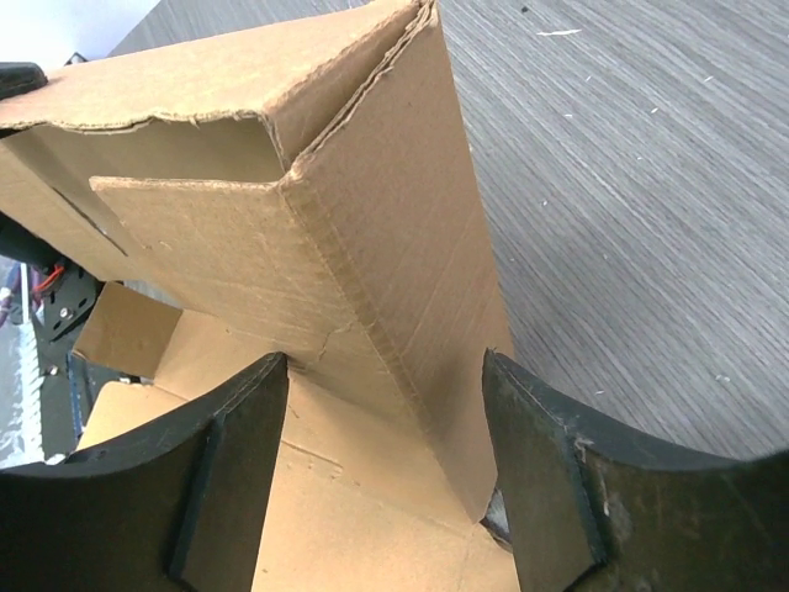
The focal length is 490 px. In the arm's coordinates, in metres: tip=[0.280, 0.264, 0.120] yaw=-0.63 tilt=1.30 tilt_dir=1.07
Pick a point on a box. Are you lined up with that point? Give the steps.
Box: pixel (275, 173)
Going straight down, the gripper lands at: (380, 359)
Error right in the image ≈ 0.018 m, ignoring height (the point only appears left of the landing spot because of the viewpoint)
Error up in the image ≈ 0.007 m
Image right, in the arm's axes = (cos(yaw), sin(yaw)) = (cos(-0.63), sin(-0.63)) = (0.808, -0.589)
Image up, in the arm's axes = (-sin(yaw), cos(yaw)) = (0.589, 0.808)
Move = error right × image right + error up × image up = 0.018 × (0.808, -0.589) + 0.007 × (0.589, 0.808) = (0.019, -0.005) m
New position = tip + move = (0.280, 0.264) + (0.019, -0.005) = (0.299, 0.259) m
Distance to move = √(0.019² + (-0.005)²) = 0.01965 m
Lined up (within 0.02 m)? 0.01965 < 0.02, so yes
